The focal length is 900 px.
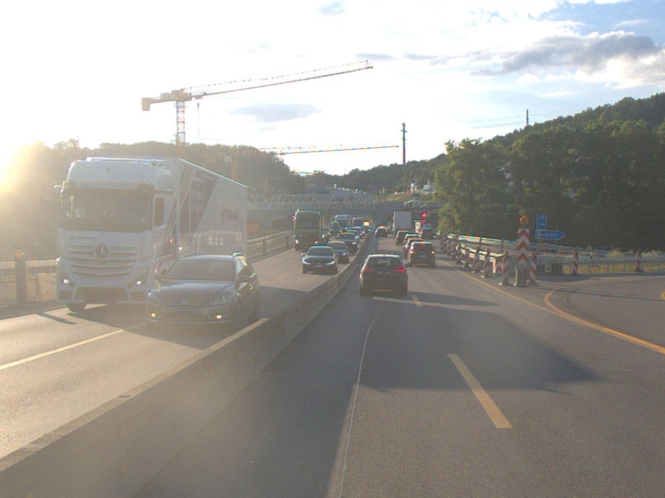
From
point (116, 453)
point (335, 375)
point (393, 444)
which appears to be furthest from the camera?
point (335, 375)

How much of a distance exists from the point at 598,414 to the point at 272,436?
3.36 meters

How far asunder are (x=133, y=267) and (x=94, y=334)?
6768 mm

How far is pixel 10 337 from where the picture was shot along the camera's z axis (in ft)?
24.5

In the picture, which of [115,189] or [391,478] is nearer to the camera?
[391,478]

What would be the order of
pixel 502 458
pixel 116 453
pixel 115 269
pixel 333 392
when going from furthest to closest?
1. pixel 115 269
2. pixel 333 392
3. pixel 502 458
4. pixel 116 453

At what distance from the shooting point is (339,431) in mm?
8064

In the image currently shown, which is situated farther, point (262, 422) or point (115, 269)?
point (115, 269)

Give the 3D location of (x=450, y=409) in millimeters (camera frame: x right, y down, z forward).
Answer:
(1217, 1569, 9186)

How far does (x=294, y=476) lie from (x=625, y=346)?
10926 mm

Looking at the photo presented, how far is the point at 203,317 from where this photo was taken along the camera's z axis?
717 inches

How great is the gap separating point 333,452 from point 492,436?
156cm

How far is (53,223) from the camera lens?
5587 centimetres

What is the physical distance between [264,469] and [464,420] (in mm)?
2611

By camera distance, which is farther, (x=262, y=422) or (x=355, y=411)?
(x=355, y=411)

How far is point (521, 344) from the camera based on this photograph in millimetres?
16069

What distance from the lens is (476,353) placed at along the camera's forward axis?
14.4 m

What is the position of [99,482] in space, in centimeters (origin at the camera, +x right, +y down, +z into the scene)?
(-132, 126, 522)

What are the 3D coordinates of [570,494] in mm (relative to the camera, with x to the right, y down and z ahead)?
(1581, 1560, 5880)

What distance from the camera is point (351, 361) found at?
13.4 m

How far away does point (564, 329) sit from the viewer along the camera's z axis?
19.5 meters

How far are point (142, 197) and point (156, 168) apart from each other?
1024mm

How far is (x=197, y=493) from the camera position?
6036mm
